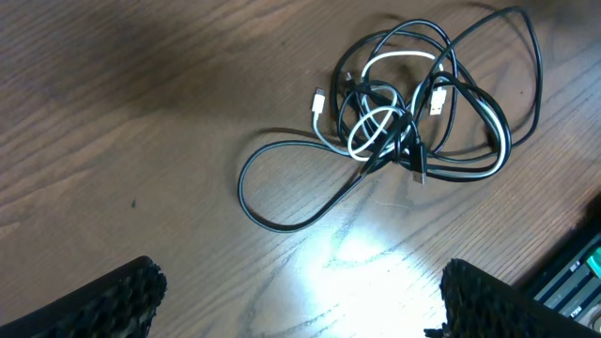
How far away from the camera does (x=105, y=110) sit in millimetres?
274

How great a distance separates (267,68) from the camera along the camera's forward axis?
295 mm

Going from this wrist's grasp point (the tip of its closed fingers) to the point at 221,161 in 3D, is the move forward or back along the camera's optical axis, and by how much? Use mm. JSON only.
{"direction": "forward", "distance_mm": 196}

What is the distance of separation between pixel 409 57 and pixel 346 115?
0.09 meters

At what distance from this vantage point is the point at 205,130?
288 mm

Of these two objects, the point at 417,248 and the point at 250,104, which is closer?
the point at 250,104

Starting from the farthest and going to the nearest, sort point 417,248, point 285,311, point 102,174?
point 417,248 > point 285,311 > point 102,174

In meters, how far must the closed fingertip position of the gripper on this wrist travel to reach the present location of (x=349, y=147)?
0.19

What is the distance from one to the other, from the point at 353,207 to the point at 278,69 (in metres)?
0.16

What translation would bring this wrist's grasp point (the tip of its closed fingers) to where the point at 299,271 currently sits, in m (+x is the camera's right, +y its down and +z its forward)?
(-0.003, 0.068, 0.209)

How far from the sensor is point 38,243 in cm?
26.8

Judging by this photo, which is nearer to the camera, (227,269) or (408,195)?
(227,269)

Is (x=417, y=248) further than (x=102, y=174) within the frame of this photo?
Yes

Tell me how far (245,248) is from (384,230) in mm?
143

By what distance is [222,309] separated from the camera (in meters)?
0.29

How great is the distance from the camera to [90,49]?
271mm

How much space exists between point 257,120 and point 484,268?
0.29 metres

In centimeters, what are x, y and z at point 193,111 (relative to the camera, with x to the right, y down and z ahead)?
(-10.3, -5.5, 28.6)

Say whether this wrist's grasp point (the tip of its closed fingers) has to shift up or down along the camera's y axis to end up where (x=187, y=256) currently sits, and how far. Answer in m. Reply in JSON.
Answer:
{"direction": "down", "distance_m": 0.049}

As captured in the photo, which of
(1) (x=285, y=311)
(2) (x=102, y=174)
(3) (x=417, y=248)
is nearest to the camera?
(2) (x=102, y=174)

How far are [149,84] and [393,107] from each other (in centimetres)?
21.9

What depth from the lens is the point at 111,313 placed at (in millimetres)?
68

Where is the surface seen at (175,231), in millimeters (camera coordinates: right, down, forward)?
(-120, 58, 286)

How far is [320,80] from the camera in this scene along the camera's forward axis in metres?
0.30

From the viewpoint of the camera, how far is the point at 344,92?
307mm

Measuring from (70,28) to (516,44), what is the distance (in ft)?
1.47

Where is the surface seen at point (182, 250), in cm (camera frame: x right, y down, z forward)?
(-11.4, 7.6, 28.7)
